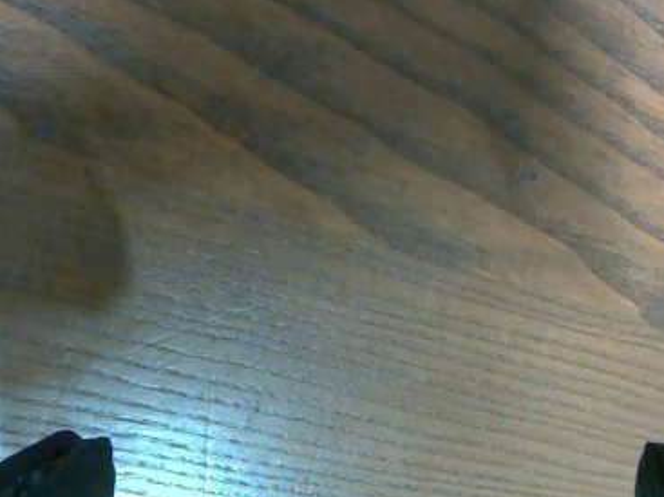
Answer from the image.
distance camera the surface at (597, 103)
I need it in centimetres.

About 15 cm

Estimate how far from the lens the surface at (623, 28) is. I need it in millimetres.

About 145 mm

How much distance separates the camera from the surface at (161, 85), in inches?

About 5 in

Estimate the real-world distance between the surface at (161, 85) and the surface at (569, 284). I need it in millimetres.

About 111 mm

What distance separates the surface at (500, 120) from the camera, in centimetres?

About 14 cm

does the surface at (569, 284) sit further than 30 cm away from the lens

No

